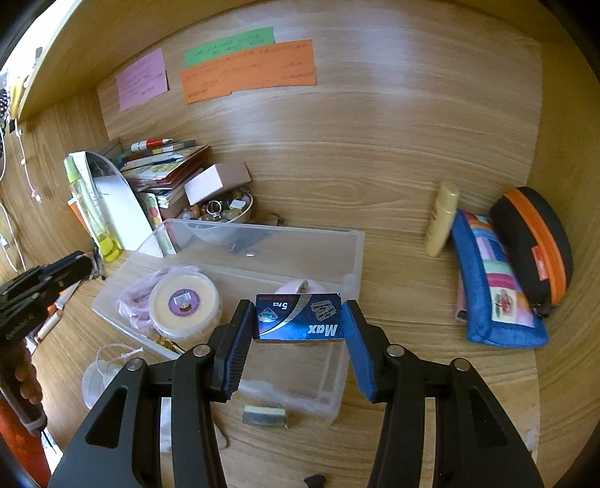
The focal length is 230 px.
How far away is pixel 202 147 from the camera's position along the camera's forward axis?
31.6cm

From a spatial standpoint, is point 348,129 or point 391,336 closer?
point 391,336

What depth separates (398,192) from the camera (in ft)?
0.965

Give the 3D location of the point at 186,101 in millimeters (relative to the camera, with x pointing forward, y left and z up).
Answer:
(278, 173, 232)

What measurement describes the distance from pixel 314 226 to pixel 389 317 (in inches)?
7.53

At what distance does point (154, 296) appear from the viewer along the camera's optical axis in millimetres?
176

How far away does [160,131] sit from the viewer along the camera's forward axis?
324mm

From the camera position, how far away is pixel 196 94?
26.9 centimetres

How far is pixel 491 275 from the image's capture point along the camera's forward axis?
0.170 metres

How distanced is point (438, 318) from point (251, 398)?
0.212 meters

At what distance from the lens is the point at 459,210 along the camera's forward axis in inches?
9.99

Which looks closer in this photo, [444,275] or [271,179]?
[444,275]

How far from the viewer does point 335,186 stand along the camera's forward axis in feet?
1.042

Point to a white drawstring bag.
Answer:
[98,375]

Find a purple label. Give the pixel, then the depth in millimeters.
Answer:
(184, 304), 178 millimeters

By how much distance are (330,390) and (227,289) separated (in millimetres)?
172

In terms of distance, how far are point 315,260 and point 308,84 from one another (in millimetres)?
217

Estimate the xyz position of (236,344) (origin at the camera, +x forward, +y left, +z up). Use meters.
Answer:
(0.081, 0.023, -0.036)

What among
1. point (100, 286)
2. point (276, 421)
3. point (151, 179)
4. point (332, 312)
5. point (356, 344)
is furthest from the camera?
point (100, 286)

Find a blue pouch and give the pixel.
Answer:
(495, 293)
